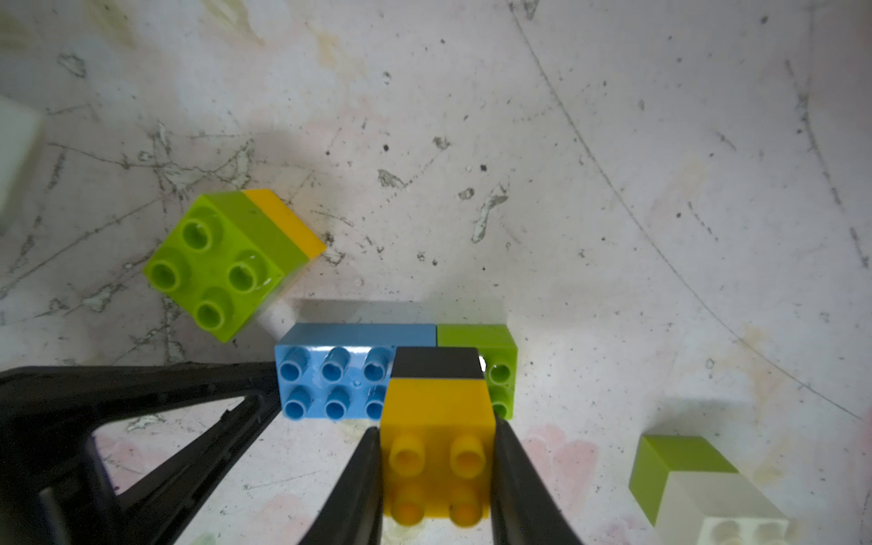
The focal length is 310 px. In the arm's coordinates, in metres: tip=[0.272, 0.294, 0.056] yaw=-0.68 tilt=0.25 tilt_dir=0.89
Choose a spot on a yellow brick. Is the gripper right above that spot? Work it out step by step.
Yellow brick: pixel (439, 410)
Spot straight below the gripper: (433, 443)
Error right in the picture: about 0.002 m
Error up in the picture: about 0.015 m
Picture right, in the arm's axes = (cos(yaw), sin(yaw)) = (cos(-0.68), sin(-0.68)) = (0.778, -0.629)
Picture up, in the arm's axes = (-sin(yaw), cos(yaw)) = (0.629, 0.778)
Move = error right * picture right + error up * picture up = 0.002 * (0.778, -0.629) + 0.015 * (0.629, 0.778) = (0.011, 0.010) m
New position = tip + move = (0.272, 0.294) + (0.011, 0.010) = (0.283, 0.304) m
Length of the move = sqrt(0.011^2 + 0.010^2) = 0.015 m
Lined up (within 0.02 m)? 0.015 < 0.02, so yes
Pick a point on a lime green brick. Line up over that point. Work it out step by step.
Lime green brick: pixel (499, 359)
Spot straight below the gripper: (433, 443)
Error right in the picture: about 0.026 m
Error up in the picture: about 0.013 m
Picture right, in the arm's axes = (cos(yaw), sin(yaw)) = (cos(-0.68), sin(-0.68)) = (0.778, -0.629)
Picture up, in the arm's axes = (-sin(yaw), cos(yaw)) = (0.629, 0.778)
Move = error right * picture right + error up * picture up = 0.026 * (0.778, -0.629) + 0.013 * (0.629, 0.778) = (0.028, -0.006) m
New position = tip + move = (0.272, 0.294) + (0.028, -0.006) = (0.300, 0.288) m
Length of the move = sqrt(0.028^2 + (-0.006)^2) = 0.029 m
Lined up before moving (within 0.02 m)? 0.029 >= 0.02, so no
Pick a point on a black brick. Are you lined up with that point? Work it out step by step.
Black brick: pixel (436, 363)
Spot straight below the gripper: (433, 443)
Error right in the picture: about 0.001 m
Error up in the picture: about 0.018 m
Picture right, in the arm's axes = (cos(yaw), sin(yaw)) = (cos(-0.68), sin(-0.68)) = (0.778, -0.629)
Picture up, in the arm's axes = (-sin(yaw), cos(yaw)) = (0.629, 0.778)
Move = error right * picture right + error up * picture up = 0.001 * (0.778, -0.629) + 0.018 * (0.629, 0.778) = (0.012, 0.013) m
New position = tip + move = (0.272, 0.294) + (0.012, 0.013) = (0.284, 0.307) m
Length of the move = sqrt(0.012^2 + 0.013^2) = 0.018 m
Lined up (within 0.02 m)? 0.018 < 0.02, so yes
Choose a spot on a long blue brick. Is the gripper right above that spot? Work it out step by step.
Long blue brick: pixel (339, 373)
Spot straight below the gripper: (433, 443)
Error right in the picture: about -0.037 m
Error up in the picture: about 0.006 m
Picture right, in the arm's axes = (cos(yaw), sin(yaw)) = (cos(-0.68), sin(-0.68)) = (0.778, -0.629)
Picture up, in the arm's axes = (-sin(yaw), cos(yaw)) = (0.629, 0.778)
Move = error right * picture right + error up * picture up = -0.037 * (0.778, -0.629) + 0.006 * (0.629, 0.778) = (-0.025, 0.028) m
New position = tip + move = (0.272, 0.294) + (-0.025, 0.028) = (0.247, 0.322) m
Length of the move = sqrt((-0.025)^2 + 0.028^2) = 0.038 m
Lined up (within 0.02 m)? 0.038 >= 0.02, so no
